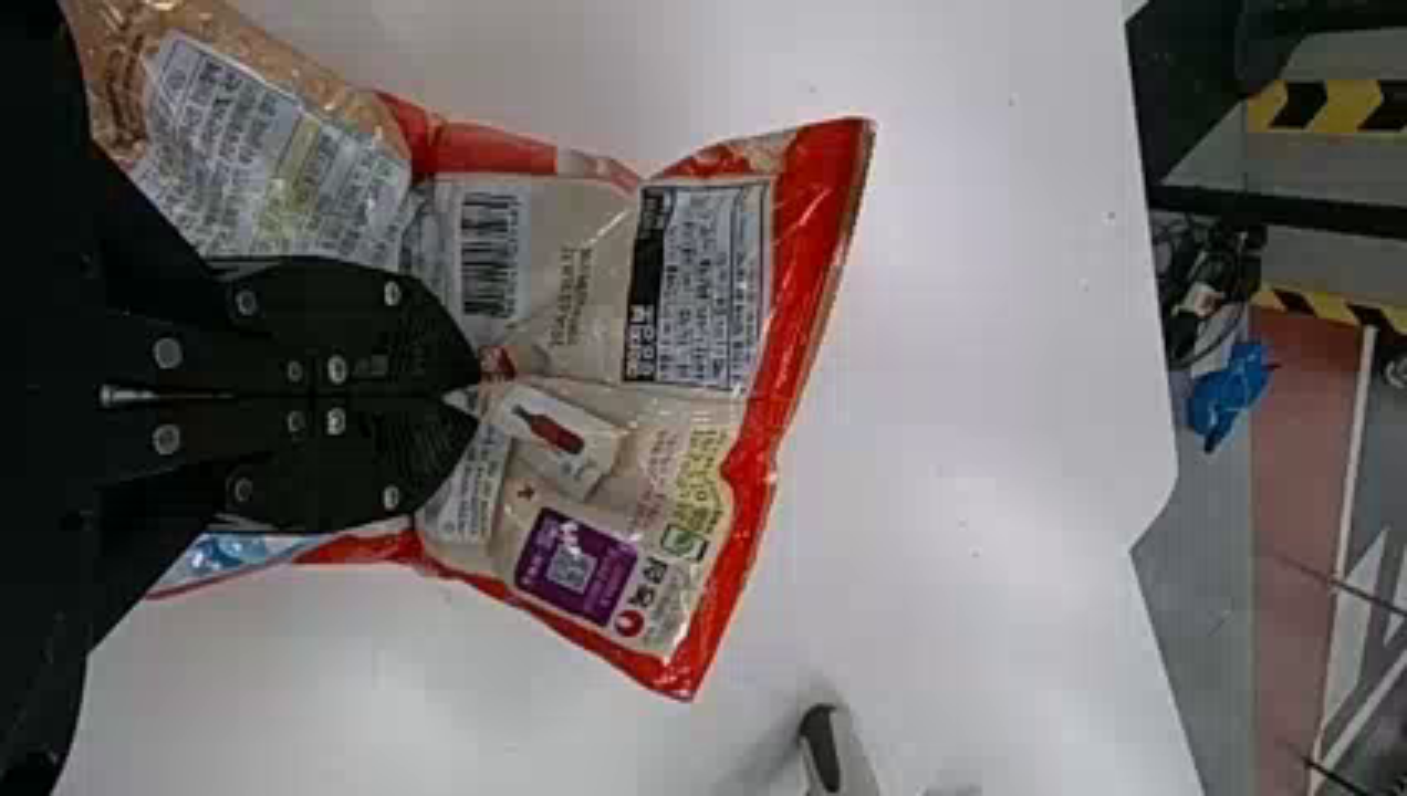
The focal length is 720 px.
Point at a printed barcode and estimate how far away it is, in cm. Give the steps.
Location: (489, 210)
Endpoints: (492, 194), (492, 316)
Size in the image = 316 − 194 = 122 px
True size ≈ 3.7 cm
Depth = focal length × true size / size in the image = 720 × 3.7 / 122 = 21.8 cm
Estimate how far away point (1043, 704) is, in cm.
63.7
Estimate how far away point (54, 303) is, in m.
0.099
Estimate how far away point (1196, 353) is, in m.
2.129
